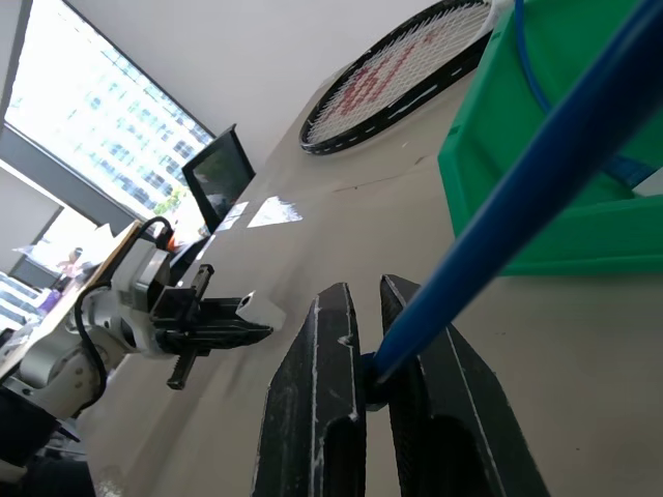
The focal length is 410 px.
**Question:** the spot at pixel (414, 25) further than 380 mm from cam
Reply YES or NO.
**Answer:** YES.

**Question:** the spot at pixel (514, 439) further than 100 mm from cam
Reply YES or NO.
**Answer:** NO.

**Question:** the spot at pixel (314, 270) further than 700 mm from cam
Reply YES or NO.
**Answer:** NO.

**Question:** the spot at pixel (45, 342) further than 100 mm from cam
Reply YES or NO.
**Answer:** YES.

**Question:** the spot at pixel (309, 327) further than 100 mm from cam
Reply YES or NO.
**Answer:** NO.

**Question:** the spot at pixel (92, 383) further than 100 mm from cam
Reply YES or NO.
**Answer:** YES.

